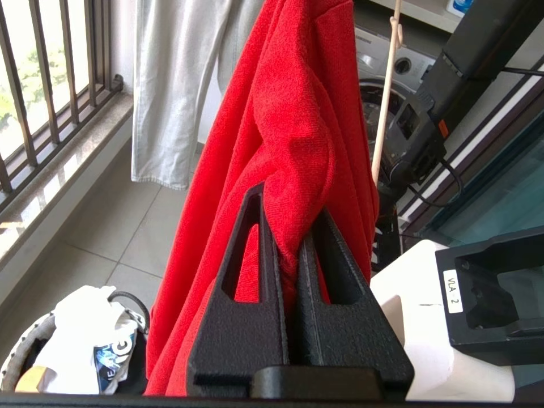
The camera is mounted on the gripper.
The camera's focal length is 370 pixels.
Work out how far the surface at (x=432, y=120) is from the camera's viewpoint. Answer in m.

0.538

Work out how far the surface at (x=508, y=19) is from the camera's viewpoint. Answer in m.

0.406

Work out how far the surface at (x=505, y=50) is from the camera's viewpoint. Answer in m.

0.435

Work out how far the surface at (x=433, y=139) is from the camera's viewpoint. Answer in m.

0.558

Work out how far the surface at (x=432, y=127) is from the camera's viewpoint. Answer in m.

0.542

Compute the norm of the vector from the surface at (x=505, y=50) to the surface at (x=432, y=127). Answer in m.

0.130

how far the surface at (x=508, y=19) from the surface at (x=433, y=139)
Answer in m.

0.182

